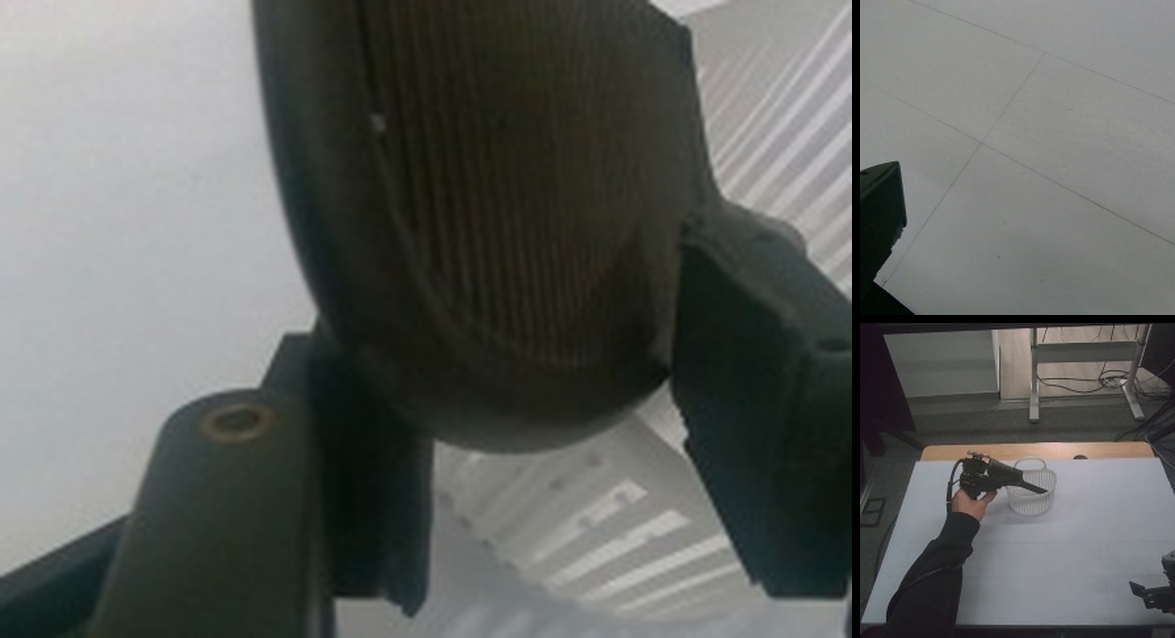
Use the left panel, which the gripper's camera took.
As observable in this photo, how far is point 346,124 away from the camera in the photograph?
7.2 cm

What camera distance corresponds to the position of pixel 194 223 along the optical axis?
0.22m

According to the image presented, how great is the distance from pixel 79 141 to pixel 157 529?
0.17 metres

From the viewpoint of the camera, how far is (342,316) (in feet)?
0.25

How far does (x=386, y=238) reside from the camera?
74mm

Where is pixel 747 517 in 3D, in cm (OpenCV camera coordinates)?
(3.4, 2.1, 8.9)

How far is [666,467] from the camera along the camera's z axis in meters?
0.10

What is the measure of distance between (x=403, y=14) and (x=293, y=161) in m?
0.02

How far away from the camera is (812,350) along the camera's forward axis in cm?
7.8

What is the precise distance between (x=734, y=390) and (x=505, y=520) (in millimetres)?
91

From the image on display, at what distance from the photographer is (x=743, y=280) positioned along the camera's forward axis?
3.61 inches

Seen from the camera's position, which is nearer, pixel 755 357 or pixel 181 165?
pixel 755 357

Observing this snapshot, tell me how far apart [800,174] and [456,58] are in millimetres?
164

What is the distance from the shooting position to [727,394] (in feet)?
0.31

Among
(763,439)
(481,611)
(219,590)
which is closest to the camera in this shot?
(219,590)

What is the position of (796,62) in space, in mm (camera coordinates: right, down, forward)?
(80, -55, 188)

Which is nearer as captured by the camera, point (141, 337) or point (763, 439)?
point (763, 439)

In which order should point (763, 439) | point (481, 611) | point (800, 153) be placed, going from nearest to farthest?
point (763, 439) < point (481, 611) < point (800, 153)

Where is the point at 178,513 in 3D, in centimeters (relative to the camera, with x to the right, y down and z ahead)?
(-1.9, 1.5, 7.0)

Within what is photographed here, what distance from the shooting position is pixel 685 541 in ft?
0.42

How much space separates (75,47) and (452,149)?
0.592 ft

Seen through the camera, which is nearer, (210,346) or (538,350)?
(538,350)

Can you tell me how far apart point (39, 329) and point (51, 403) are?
0.057 feet
